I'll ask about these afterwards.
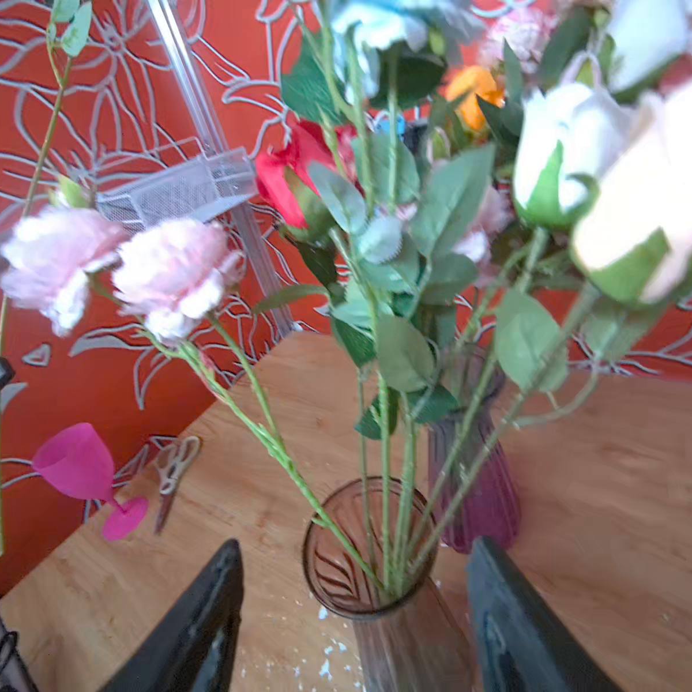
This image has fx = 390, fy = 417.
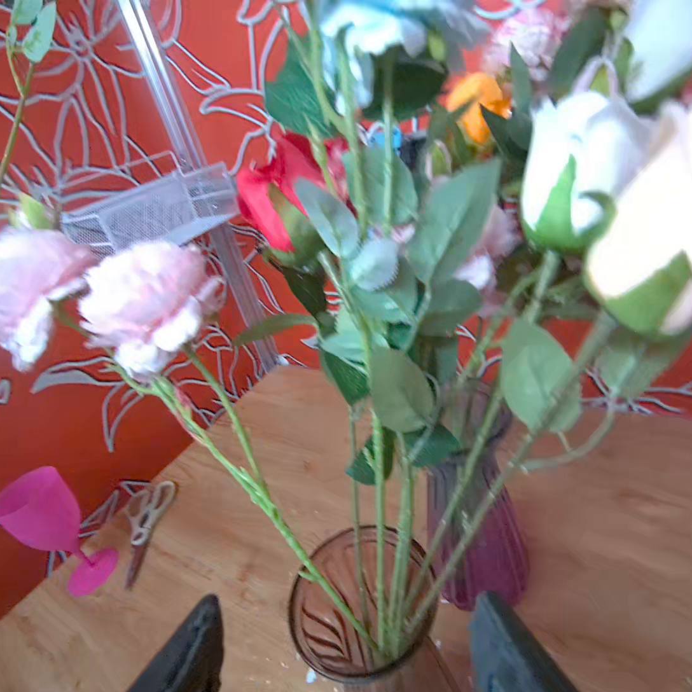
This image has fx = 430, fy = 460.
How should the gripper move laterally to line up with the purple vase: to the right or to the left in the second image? Right
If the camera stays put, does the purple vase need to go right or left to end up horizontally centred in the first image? Left
